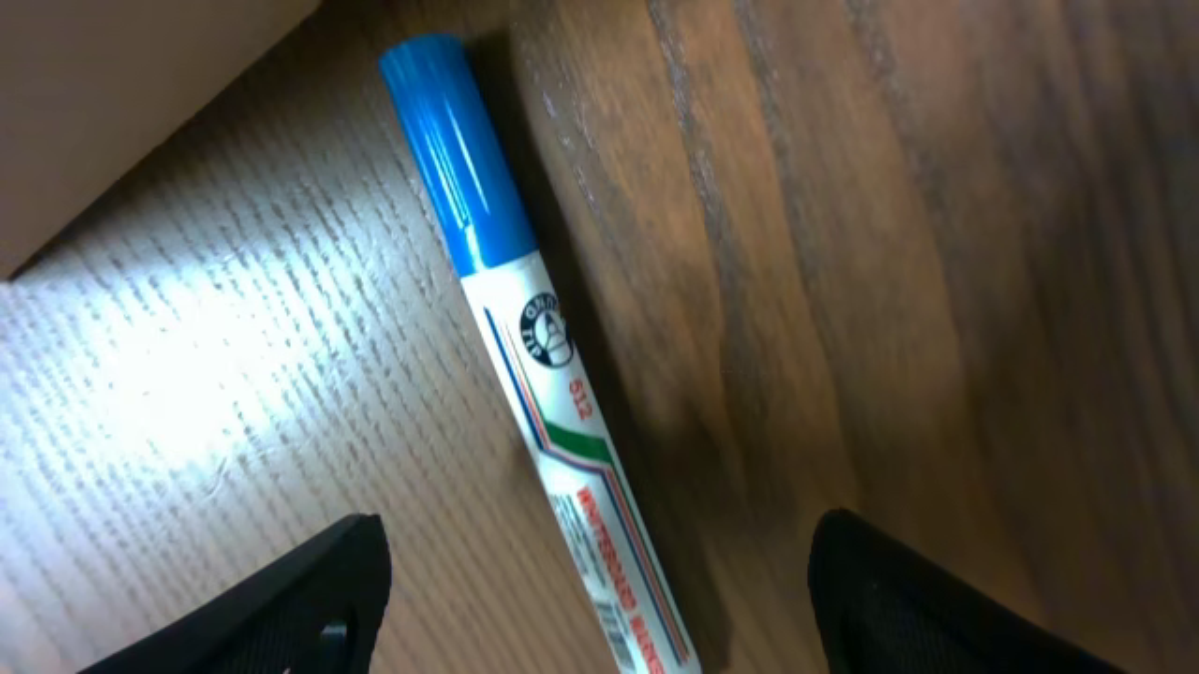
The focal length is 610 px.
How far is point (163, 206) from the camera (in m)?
0.117
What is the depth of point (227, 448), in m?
0.128
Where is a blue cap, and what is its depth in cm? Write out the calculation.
Location: (461, 161)
Edge pixels: (414, 38), (499, 264)
Size in the image = sqrt((499 - 414)**2 + (264 - 38)**2) = 241 px
True size ~ 3.8 cm
Depth = focal length * true size / size in the image = 610 * 3.8 / 241 = 9.6 cm
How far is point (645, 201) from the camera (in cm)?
11.2
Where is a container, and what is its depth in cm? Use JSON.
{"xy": [130, 94], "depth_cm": 9.3}
